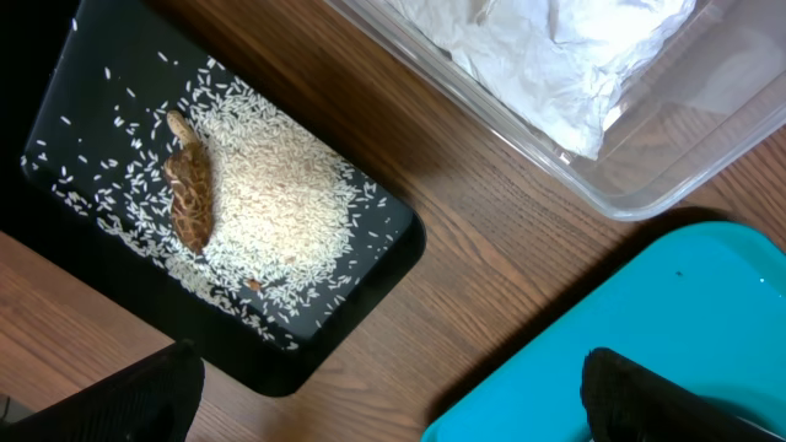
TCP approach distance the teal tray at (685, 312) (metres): 0.152
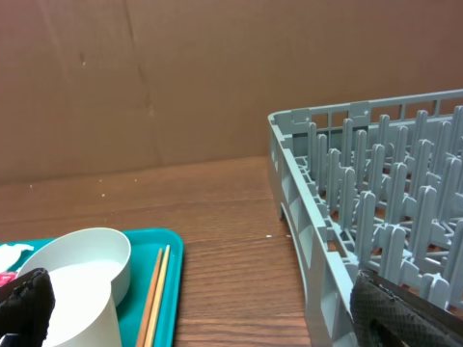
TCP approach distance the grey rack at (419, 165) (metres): 0.274
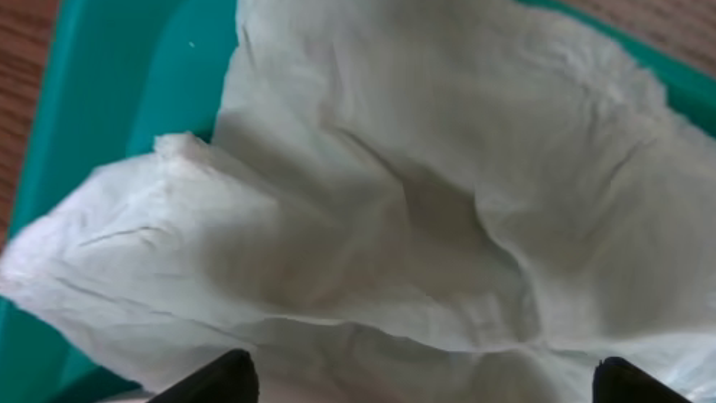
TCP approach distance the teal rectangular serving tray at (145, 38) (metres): 0.051
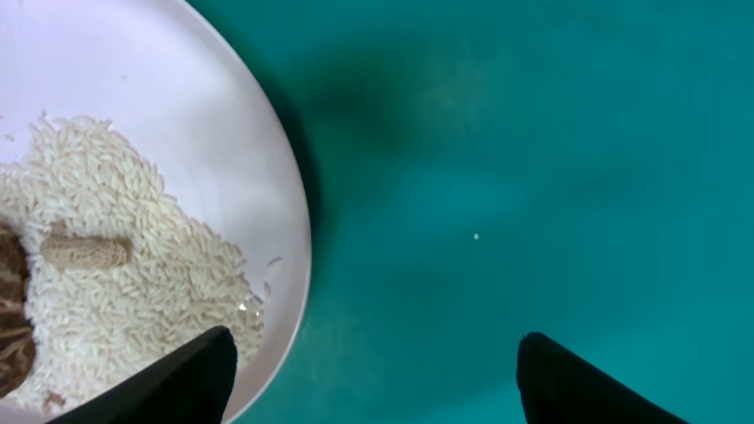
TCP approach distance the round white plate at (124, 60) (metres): 0.068
